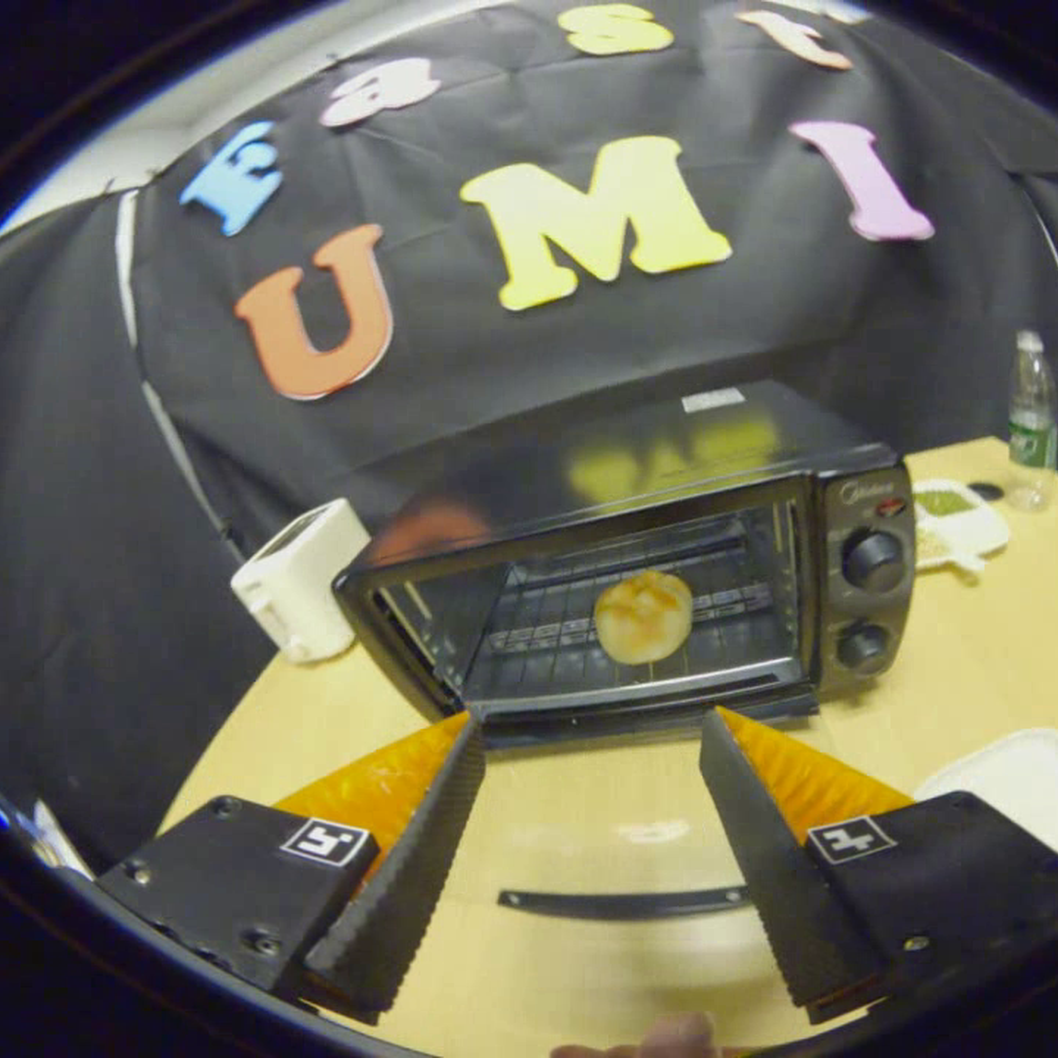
(1) Is the small dish near x=952, y=515 or the black electric oven near x=872, y=507 the nearer one?
Solution: The black electric oven.
(2) Can the hand, opened 0.2 metres, get around the round golden bun near x=642, y=616?
Solution: Yes.
(3) Tell me the distance between the camera and the round golden bun near x=642, y=616.
Solution: 0.334 metres.
